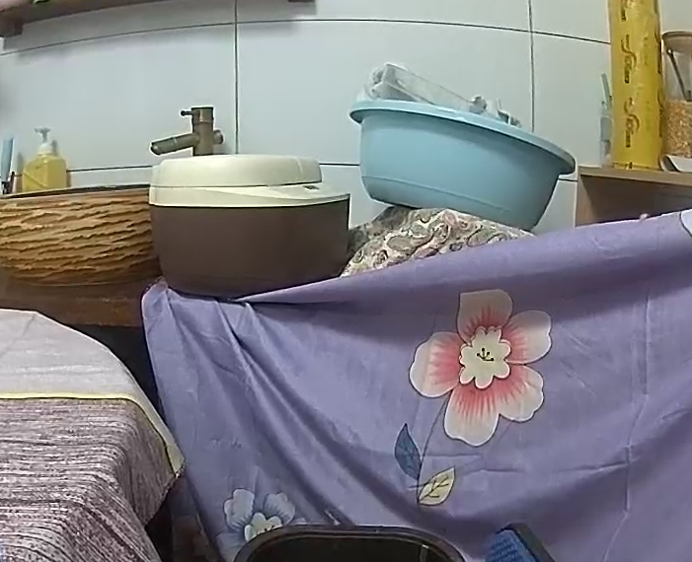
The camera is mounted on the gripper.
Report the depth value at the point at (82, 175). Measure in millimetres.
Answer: That's 1229 mm.
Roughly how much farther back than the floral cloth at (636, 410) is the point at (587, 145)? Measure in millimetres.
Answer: 668 mm more distance.
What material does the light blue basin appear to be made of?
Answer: The light blue basin appears to be made of plastic.
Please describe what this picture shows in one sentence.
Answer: A purple cloth with a large flower design hangs in front of a tiled wall, with a brown and cream lidded container, a tilted light blue basin, a tap and a textured brown basin behind it.
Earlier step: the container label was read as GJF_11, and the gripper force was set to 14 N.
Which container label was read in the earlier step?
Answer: The container label was read as GJF_11.
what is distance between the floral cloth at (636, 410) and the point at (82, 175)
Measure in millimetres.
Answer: It's about 1162 mm.
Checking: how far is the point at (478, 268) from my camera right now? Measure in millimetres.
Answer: Approximately 583 mm.
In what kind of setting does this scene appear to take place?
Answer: An indoor washing area with a tiled wall.
